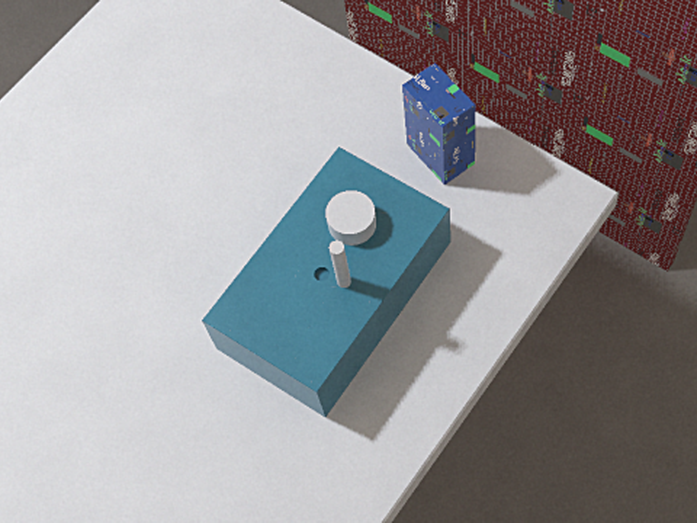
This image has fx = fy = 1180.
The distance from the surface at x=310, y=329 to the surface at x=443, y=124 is 214 millimeters.
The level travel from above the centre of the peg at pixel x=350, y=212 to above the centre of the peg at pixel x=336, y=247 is 56 millimeters.
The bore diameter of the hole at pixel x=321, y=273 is 13 millimeters.
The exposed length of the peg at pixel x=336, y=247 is 66 millimeters.
